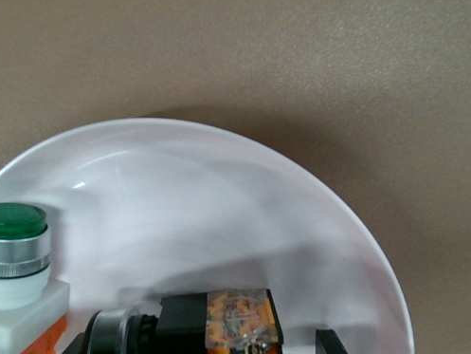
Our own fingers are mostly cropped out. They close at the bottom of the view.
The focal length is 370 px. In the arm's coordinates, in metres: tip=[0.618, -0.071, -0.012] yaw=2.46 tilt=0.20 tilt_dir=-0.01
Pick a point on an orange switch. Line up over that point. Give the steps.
Orange switch: at (202, 348)
Where the gripper would land: (207, 337)
Error right in the image ≈ 0.006 m
Error up in the image ≈ 0.021 m (as if seen from straight overhead; perspective puts the point's pixel below the landing spot)
Image right, in the arm's axes = (cos(yaw), sin(yaw)) = (cos(2.46), sin(2.46)) = (-0.777, 0.630)
Image up, in the arm's axes = (-sin(yaw), cos(yaw)) = (-0.630, -0.777)
Move = error right × image right + error up × image up = 0.006 × (-0.777, 0.630) + 0.021 × (-0.630, -0.777) = (-0.018, -0.013) m
New position = tip + move = (0.618, -0.071) + (-0.018, -0.013) = (0.600, -0.084) m
Distance to move = √((-0.018)² + (-0.013)²) = 0.022 m
Lined up before the move (within 0.02 m)? 0.022 ≥ 0.02, so no
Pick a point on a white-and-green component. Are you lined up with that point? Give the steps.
White-and-green component: at (7, 288)
Where the gripper would land: (207, 337)
Error right in the image ≈ -0.066 m
Error up in the image ≈ 0.037 m
Image right, in the arm's axes = (cos(yaw), sin(yaw)) = (cos(2.46), sin(2.46)) = (-0.777, 0.630)
Image up, in the arm's axes = (-sin(yaw), cos(yaw)) = (-0.630, -0.777)
Move = error right × image right + error up × image up = -0.066 × (-0.777, 0.630) + 0.037 × (-0.630, -0.777) = (0.028, -0.070) m
New position = tip + move = (0.618, -0.071) + (0.028, -0.070) = (0.646, -0.141) m
Distance to move = √(0.028² + (-0.070)²) = 0.075 m
Lined up (within 0.02 m)? 0.075 ≥ 0.02, so no
